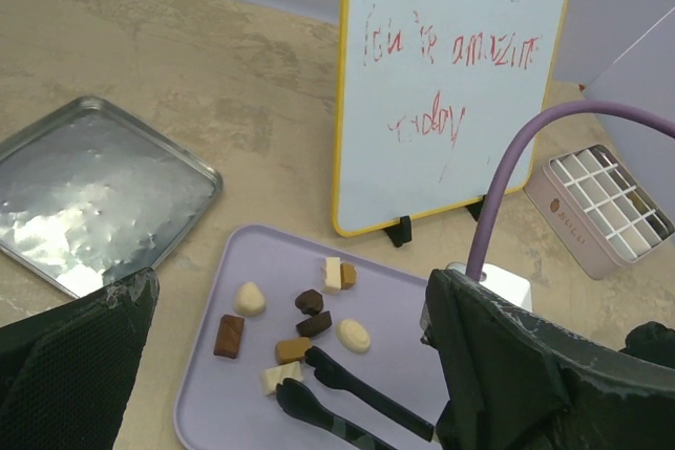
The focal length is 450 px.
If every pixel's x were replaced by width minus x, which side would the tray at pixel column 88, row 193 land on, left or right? right
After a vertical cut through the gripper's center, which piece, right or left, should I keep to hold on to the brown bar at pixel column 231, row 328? left
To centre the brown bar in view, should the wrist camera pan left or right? left
